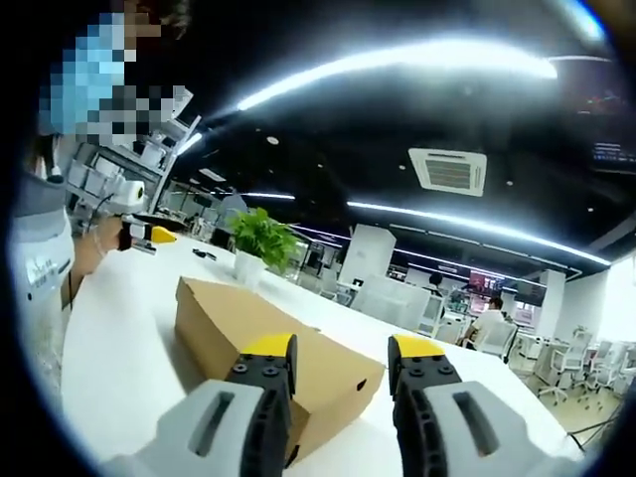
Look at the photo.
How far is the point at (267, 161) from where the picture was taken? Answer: 3.87 meters.
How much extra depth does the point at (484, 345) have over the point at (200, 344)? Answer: 1.50 meters.
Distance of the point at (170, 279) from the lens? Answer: 0.43 meters.
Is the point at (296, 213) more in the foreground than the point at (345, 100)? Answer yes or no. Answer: No.
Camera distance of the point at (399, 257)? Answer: 5.03 meters.
